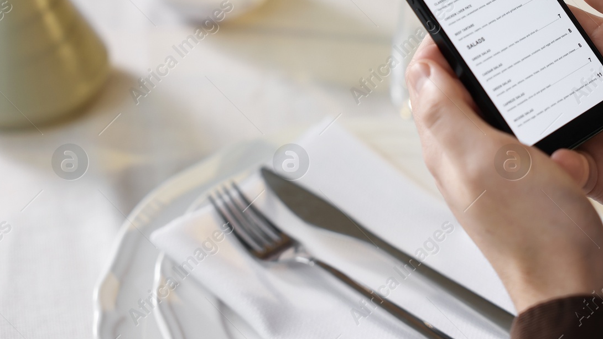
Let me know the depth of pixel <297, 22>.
61.3 cm

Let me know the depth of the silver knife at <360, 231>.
47.7 cm

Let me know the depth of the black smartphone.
46.3 cm

